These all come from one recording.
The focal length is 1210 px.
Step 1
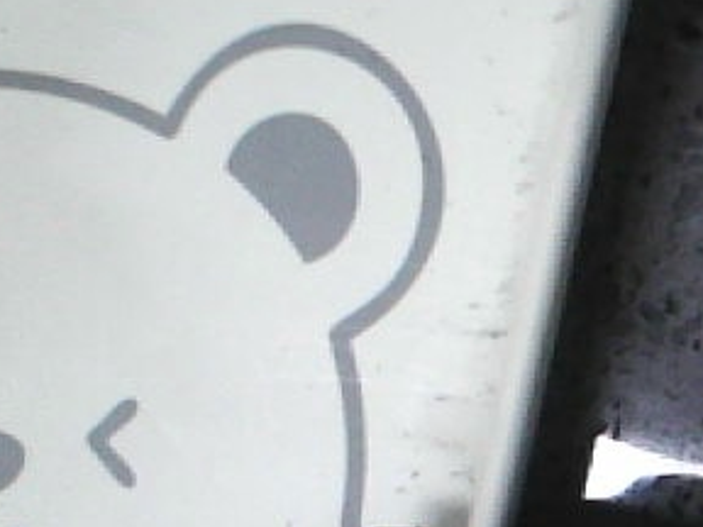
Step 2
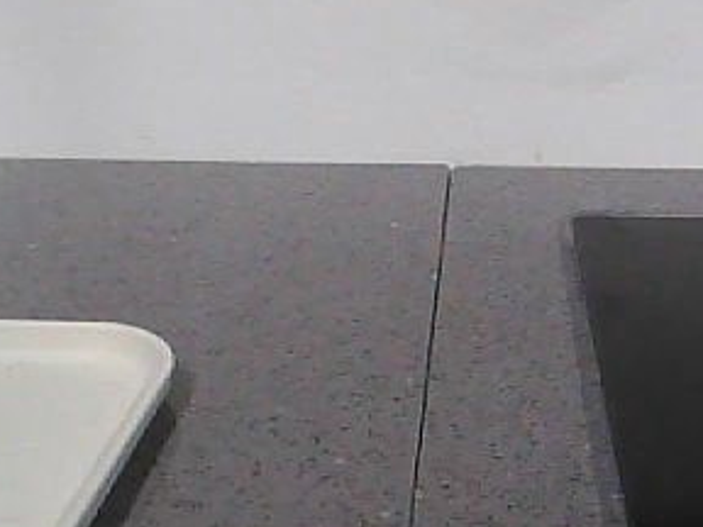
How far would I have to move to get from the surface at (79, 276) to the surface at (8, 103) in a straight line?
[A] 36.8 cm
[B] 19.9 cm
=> [B] 19.9 cm
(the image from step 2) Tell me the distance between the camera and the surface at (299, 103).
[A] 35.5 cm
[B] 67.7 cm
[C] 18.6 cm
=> [B] 67.7 cm
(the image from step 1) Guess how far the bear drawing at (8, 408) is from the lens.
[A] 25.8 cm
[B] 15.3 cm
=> [B] 15.3 cm
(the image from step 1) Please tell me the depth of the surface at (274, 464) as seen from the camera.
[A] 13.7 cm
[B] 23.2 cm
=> [A] 13.7 cm
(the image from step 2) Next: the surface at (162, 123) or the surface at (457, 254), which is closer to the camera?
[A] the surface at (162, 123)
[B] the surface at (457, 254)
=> [B] the surface at (457, 254)
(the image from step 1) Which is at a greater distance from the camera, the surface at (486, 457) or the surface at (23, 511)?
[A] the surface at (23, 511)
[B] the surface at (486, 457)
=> [A] the surface at (23, 511)
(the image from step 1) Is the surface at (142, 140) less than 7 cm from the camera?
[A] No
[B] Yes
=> [A] No
